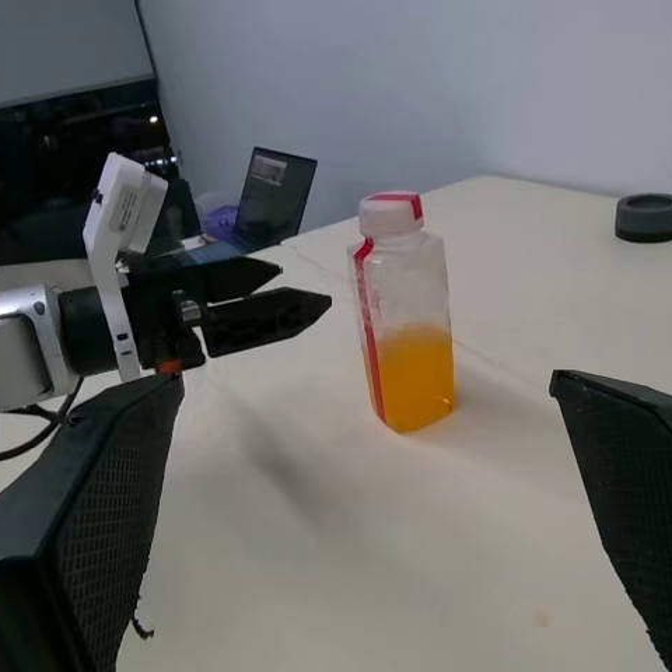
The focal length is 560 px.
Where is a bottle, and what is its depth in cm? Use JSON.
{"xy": [398, 266], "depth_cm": 33.0}
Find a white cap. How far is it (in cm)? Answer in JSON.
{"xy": [389, 213], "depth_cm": 32.3}
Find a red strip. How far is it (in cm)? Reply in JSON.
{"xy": [367, 248], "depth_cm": 33.6}
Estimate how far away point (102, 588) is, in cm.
6.6
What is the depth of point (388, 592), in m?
0.281
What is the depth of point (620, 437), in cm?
8.0
